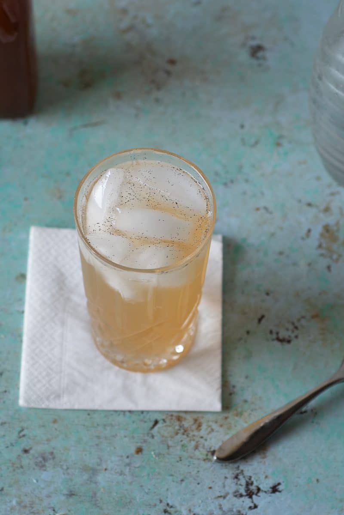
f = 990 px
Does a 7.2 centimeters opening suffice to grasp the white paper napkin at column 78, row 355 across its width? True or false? False.
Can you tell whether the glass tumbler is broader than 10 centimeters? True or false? False.
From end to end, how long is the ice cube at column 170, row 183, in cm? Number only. 4.6
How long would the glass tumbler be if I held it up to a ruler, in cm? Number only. 12.8
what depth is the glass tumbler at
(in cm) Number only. 55.0
